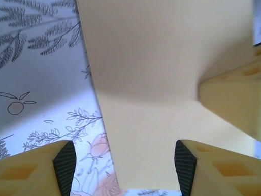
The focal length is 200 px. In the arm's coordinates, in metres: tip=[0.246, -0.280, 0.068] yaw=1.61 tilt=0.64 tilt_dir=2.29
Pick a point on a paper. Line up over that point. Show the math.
Paper: pixel (160, 46)
Where the gripper would land: (86, 121)
Gap right in the picture ≈ 0.035 m
Gap up in the picture ≈ 0.051 m
Picture right, in the arm's axes = (cos(yaw), sin(yaw)) = (cos(1.61), sin(1.61)) = (-0.039, 0.999)
Picture up, in the arm's axes = (-sin(yaw), cos(yaw)) = (-0.999, -0.039)
Move = gap right · picture right + gap up · picture up = 0.035 · (-0.039, 0.999) + 0.051 · (-0.999, -0.039) = (-0.052, 0.033) m
Goal = tip + move = (0.246, -0.280) + (-0.052, 0.033) = (0.194, -0.247) m
Distance to move = √((-0.052)² + 0.033²) = 0.062 m
Already lined up (within 0.02 m)? 0.062 ≥ 0.02, so no
